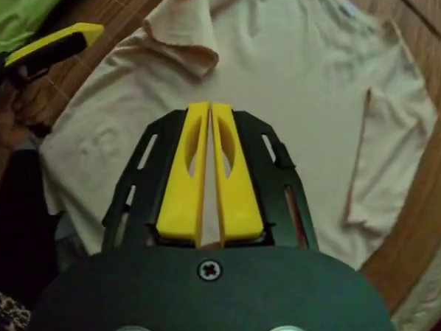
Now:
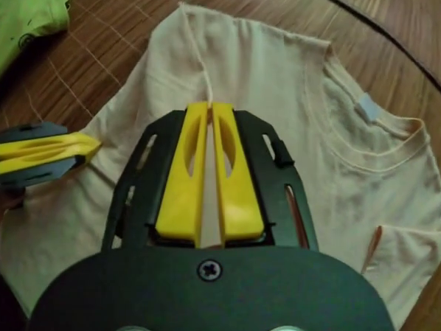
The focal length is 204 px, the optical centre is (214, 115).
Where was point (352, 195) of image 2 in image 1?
[345, 61]
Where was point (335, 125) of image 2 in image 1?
[325, 17]
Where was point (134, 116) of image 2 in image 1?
[185, 13]
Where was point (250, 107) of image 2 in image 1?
[266, 5]
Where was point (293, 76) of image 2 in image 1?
out of view
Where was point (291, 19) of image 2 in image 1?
out of view
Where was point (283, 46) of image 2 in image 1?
out of view
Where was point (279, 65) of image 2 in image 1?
out of view
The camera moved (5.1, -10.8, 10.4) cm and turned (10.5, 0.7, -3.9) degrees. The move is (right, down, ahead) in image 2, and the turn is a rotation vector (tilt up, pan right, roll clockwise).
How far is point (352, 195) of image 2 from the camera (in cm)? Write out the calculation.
Same point in image 1: (345, 61)
Lens distortion: too large to triangulate
Depth by eye ≈ 19.0 cm
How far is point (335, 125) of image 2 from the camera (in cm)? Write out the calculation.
Same point in image 1: (325, 17)
Lens distortion: too large to triangulate
Depth by eye ≈ 21.8 cm
